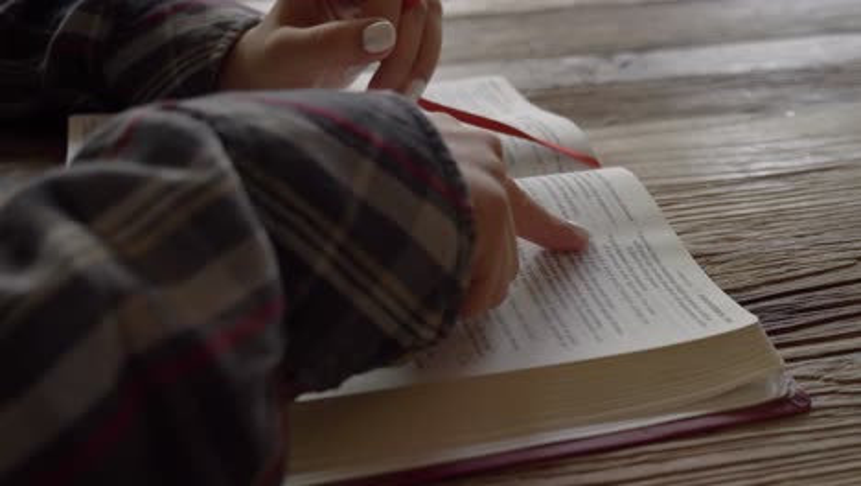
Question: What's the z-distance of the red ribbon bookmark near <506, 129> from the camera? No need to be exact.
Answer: 30 inches

